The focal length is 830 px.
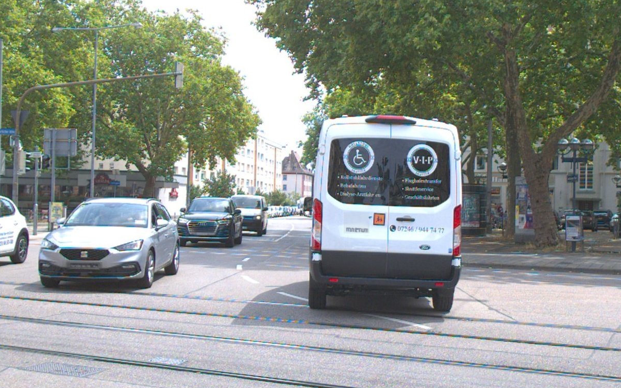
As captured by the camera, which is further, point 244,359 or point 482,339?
point 482,339

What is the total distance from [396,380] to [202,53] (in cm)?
7328

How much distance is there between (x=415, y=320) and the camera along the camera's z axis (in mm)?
10386

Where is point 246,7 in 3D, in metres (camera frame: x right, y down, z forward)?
(-2.35, -6.55, 30.74)

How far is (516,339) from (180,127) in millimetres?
72107

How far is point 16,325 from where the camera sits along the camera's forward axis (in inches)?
386

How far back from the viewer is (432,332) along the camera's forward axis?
9.57 metres

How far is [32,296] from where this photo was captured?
12.7 m

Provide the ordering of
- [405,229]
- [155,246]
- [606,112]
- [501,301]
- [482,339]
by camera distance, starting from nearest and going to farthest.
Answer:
1. [482,339]
2. [405,229]
3. [501,301]
4. [155,246]
5. [606,112]

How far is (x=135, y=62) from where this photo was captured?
6845 cm

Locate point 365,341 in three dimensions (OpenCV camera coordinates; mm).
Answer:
(587, 1498, 8841)

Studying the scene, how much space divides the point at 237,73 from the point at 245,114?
10.6 feet

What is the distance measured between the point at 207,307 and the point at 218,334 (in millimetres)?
2319

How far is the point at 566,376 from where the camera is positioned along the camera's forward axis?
712cm

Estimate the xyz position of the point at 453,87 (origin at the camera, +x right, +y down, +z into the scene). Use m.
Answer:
(8.22, -5.83, 47.61)

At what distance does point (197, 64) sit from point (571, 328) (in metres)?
67.5

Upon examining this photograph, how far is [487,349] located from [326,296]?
9.73 feet

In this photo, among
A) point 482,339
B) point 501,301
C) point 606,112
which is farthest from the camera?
point 606,112

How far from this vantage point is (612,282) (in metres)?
18.1

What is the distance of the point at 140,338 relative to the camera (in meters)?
8.96

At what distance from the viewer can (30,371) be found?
7.21 m

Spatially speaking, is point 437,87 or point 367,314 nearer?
point 367,314

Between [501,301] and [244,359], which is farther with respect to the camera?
[501,301]
